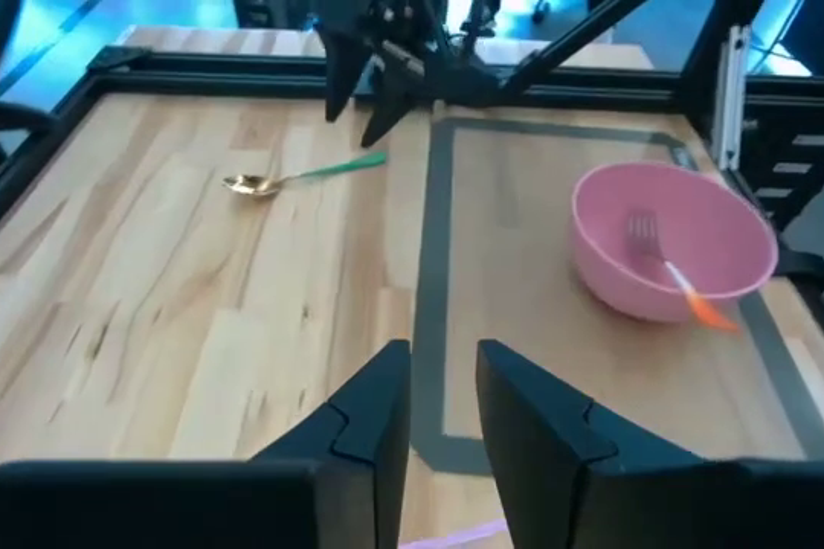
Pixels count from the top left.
What is the current distance between the fingertips and the orange handle seen at (696,298)?
Answer:
11.5 inches
